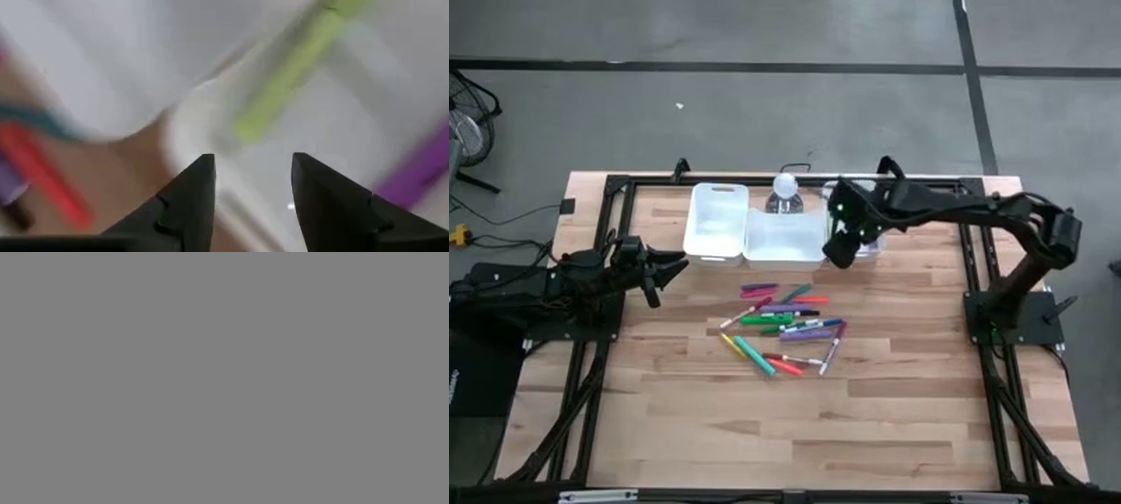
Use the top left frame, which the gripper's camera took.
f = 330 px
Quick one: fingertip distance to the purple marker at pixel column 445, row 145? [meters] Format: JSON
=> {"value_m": 0.138}
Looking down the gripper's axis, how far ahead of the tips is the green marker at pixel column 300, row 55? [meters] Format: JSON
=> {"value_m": 0.092}
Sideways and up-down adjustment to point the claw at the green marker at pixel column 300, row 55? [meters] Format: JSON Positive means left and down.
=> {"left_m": -0.033, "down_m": -0.019}
